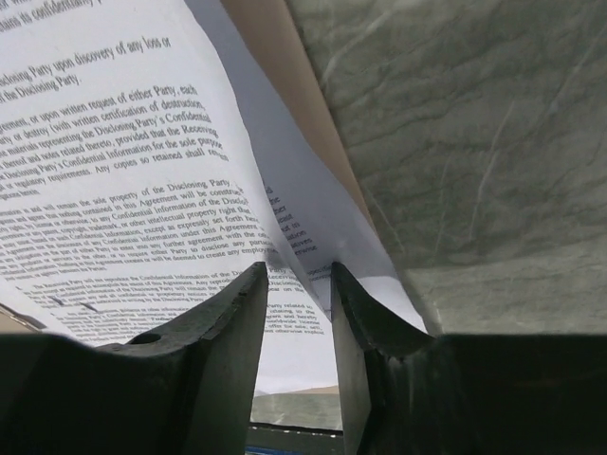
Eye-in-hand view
Operator: How far off is the spot at pixel <101, 86> from whoever took this picture? Tell me briefly.
Robot: Roughly 112 mm from the viewpoint.
Operator: How much more remote from the camera is the spot at pixel <58, 228> than the spot at pixel <28, 381>? Tell me briefly.
Robot: Around 137 mm deeper.
Operator: depth of the spot at pixel <527, 139>
Tell me briefly.
Robot: The camera is 98 mm from the spot at pixel <527, 139>.
Operator: Does the spot at pixel <276, 380> or the spot at pixel <146, 108> sit farther from the camera? Tell me briefly.
Robot: The farther one is the spot at pixel <276, 380>.
Operator: Not the pixel distance, the real one: how far is the spot at pixel <318, 28> from the spot at pixel <146, 108>? Tell me briefly.
Robot: About 59 mm apart.
Operator: the depth at the spot at pixel <318, 28>? Tell me briefly.
Robot: Its depth is about 89 mm.
